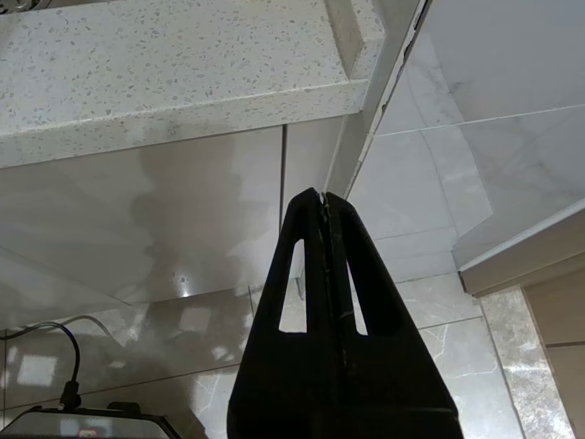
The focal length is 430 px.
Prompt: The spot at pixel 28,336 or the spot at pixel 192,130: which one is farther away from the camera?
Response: The spot at pixel 28,336

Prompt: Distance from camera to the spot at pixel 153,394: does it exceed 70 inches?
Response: Nope

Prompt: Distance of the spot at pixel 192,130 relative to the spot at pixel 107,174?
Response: 4.4 inches

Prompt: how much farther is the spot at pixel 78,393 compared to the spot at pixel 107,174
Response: 25.0 inches

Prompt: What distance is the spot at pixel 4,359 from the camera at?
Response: 40.0 inches

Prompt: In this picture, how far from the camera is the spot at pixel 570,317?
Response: 39.3 inches

